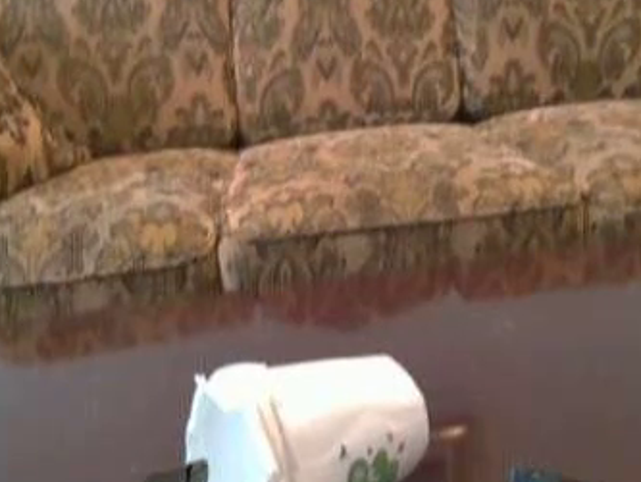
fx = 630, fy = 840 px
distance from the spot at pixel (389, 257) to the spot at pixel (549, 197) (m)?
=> Roughly 0.251 m.
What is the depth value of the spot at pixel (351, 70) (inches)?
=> Roughly 55.8 in.
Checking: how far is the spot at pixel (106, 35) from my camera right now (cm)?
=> Roughly 138.4 cm.
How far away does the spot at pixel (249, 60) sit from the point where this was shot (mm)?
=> Roughly 1414 mm.
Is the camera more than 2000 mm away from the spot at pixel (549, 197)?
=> No.
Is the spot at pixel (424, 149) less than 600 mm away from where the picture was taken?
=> No.
